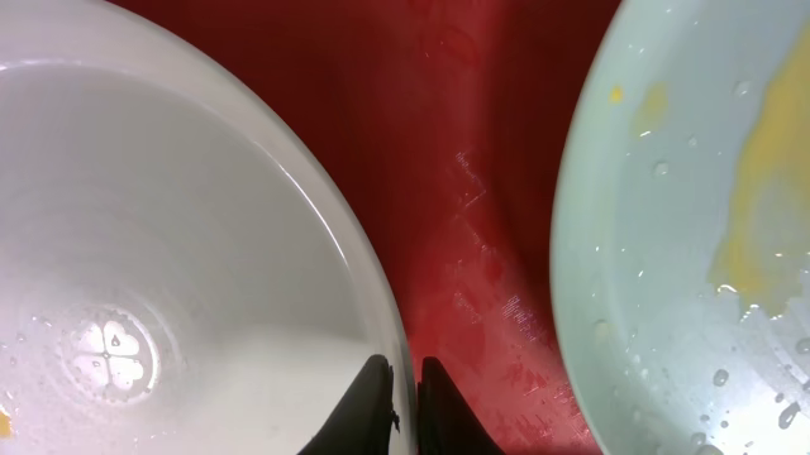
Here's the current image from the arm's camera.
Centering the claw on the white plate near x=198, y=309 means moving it 56 mm to the left and 3 mm up.
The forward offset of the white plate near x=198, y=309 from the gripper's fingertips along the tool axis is 21 mm.
